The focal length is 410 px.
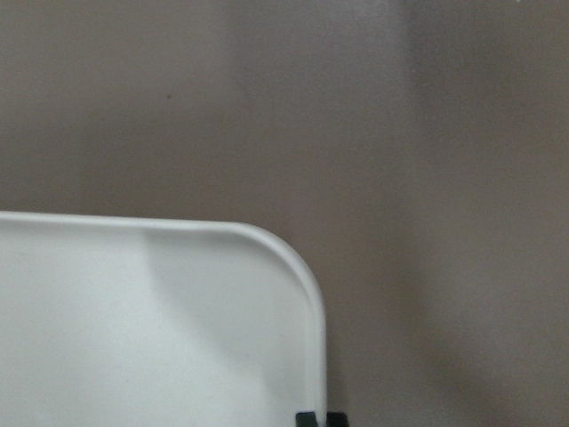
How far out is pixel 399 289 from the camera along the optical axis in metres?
0.271

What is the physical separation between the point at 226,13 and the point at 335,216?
0.155 m

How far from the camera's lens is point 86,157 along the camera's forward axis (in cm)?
31.0

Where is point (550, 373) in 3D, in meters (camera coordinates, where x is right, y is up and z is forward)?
(0.165, -0.100, 0.255)

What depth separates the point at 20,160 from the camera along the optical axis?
0.323 meters

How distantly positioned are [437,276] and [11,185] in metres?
0.329

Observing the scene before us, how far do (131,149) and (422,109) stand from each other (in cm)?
20.5

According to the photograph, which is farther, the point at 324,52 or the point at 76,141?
the point at 76,141

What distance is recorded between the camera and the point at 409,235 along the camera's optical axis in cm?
26.6

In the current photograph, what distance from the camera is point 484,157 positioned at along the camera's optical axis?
9.93 inches

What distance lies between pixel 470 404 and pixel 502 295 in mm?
75

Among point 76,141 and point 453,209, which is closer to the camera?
point 453,209

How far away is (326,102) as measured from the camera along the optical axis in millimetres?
269

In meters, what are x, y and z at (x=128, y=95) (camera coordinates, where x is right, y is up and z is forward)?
(-0.114, 0.084, 0.298)

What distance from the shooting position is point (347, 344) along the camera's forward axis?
0.282 m

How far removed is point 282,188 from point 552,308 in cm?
18.5

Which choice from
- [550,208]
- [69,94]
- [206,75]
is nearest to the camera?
[550,208]

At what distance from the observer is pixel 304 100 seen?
0.272 meters

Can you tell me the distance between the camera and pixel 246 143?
28.3cm

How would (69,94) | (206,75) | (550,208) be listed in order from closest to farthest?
(550,208)
(206,75)
(69,94)

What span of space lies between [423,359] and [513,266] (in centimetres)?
8.3

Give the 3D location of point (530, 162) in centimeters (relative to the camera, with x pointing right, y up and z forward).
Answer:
(14.7, 3.0, 24.7)

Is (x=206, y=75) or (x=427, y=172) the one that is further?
(x=206, y=75)
